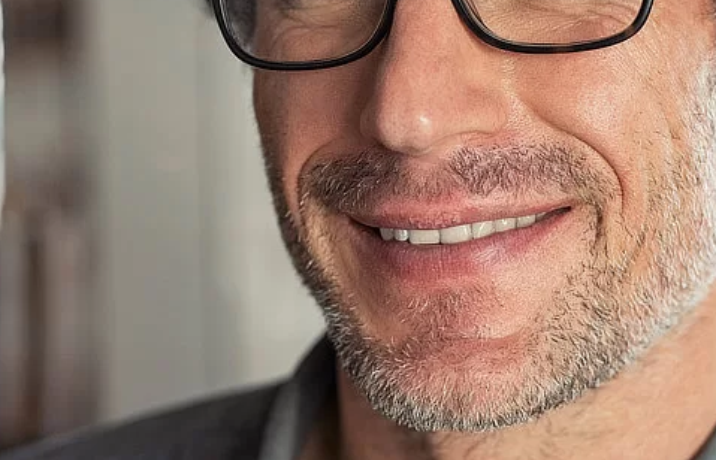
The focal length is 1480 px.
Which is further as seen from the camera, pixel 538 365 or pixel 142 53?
pixel 142 53

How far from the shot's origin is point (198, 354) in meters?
3.76

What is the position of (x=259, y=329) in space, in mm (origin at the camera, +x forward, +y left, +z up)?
(3726, 247, -249)

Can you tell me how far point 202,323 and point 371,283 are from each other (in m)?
2.63

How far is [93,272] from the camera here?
13.3 ft

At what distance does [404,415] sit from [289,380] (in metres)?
0.26

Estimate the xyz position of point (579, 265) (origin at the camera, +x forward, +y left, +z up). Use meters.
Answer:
(1.12, -0.17, -0.03)

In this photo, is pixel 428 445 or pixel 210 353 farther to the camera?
pixel 210 353

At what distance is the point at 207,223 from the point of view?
3.75 m

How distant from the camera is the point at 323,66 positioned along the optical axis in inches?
44.5

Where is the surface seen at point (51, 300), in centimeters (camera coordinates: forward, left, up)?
(404, 83, -19)

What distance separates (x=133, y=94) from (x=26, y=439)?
3.07ft

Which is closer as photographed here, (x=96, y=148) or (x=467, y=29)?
(x=467, y=29)

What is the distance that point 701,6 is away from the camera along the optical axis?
1.17 metres

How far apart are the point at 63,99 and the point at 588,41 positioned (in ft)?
11.3

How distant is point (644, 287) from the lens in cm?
113

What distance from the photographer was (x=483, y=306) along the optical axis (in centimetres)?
111

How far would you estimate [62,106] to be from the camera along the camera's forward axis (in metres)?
4.35

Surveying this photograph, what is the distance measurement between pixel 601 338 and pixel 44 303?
311 centimetres

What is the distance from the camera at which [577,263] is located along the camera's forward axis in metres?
1.12

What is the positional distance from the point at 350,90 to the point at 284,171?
3.8 inches
